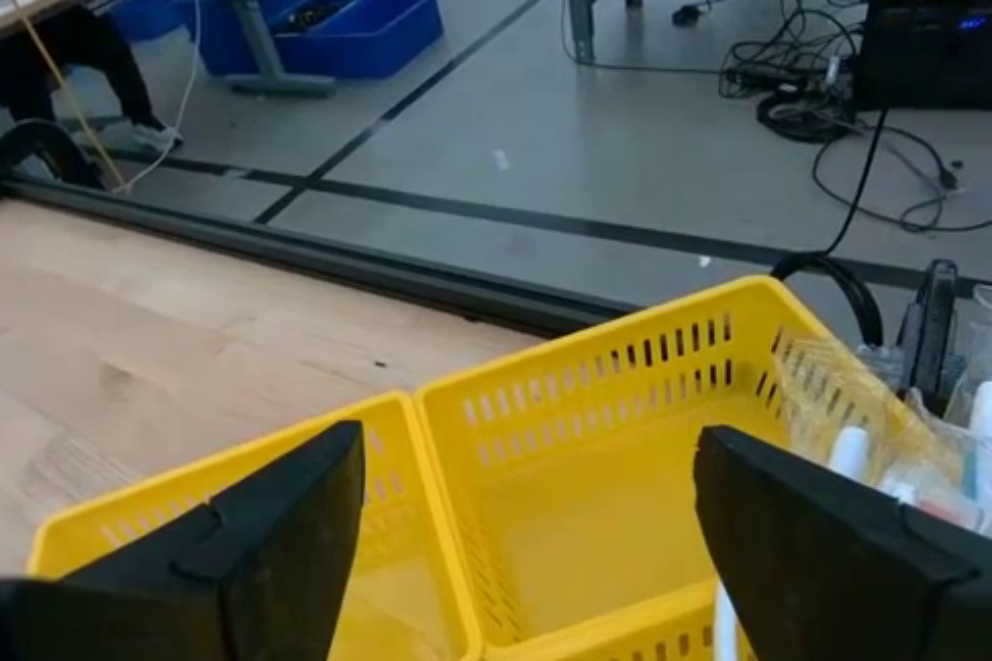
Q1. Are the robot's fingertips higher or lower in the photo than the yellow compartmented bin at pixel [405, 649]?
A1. Higher

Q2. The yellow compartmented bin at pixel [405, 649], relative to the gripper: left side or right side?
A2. left

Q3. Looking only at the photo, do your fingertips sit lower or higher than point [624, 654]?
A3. Higher

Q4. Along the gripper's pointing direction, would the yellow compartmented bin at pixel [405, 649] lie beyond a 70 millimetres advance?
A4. Yes

